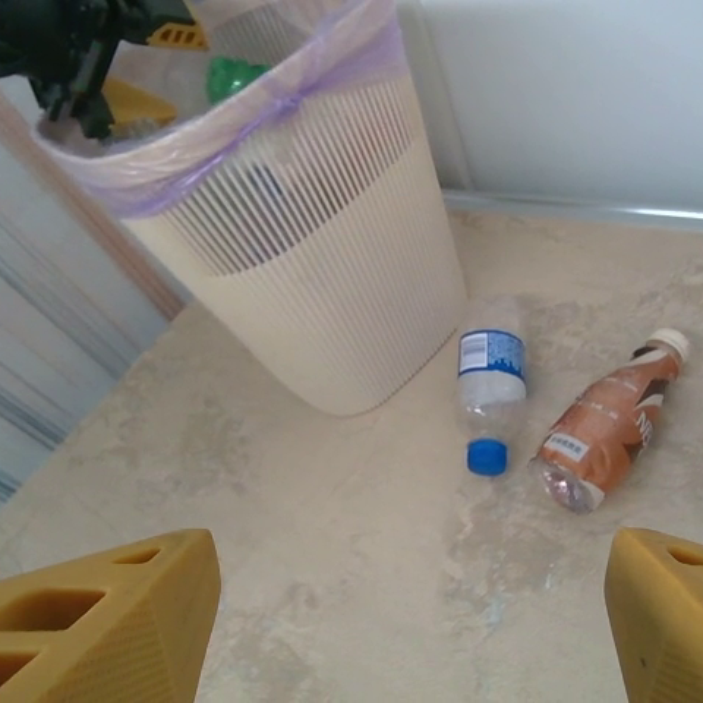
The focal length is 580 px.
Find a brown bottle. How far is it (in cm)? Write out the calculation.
Position in the image: (585, 457)
Opposite edges: (587, 388), (648, 445)
Span in pixels = √((648 − 587)² + (445 − 388)²) = 83 px
Real span ≈ 5.6 cm
Distance from the camera = focal length × real span / span in pixels = 580 × 5.6 / 83 = 39.1 cm
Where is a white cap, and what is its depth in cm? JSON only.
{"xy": [672, 337], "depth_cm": 44.7}
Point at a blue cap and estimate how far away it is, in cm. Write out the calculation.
Position in the image: (488, 454)
Opposite edges: (467, 457), (507, 457)
Span in pixels = 507 − 467 = 40 px
Real span ≈ 2.9 cm
Distance from the camera = focal length × real span / span in pixels = 580 × 2.9 / 40 = 42.0 cm
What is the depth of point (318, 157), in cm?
36.2
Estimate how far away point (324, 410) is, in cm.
54.0
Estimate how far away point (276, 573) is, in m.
0.462
